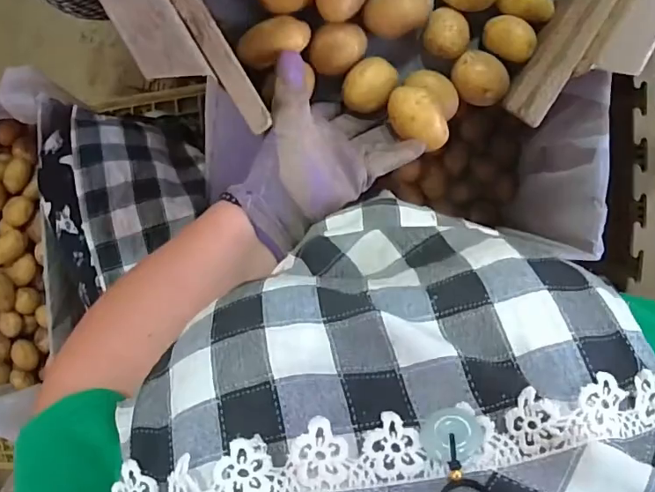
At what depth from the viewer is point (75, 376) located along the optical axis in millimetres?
279

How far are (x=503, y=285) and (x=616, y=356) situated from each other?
60 millimetres

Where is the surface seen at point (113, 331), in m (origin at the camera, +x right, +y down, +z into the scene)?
(-0.126, 0.050, 0.298)

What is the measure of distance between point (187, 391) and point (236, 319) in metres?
0.041

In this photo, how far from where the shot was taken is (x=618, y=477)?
158 mm

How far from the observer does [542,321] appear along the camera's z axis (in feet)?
0.699

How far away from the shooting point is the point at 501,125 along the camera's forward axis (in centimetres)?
78.0

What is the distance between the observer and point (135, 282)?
1.050ft

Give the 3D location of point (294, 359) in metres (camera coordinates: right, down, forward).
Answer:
(-0.014, 0.046, 0.219)

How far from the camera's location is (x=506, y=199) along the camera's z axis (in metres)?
0.794

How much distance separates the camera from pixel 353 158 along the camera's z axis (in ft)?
1.347

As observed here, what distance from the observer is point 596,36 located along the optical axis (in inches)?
13.78

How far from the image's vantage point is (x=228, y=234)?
0.347 meters

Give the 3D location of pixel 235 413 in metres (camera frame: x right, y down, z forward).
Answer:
(-0.037, 0.066, 0.206)
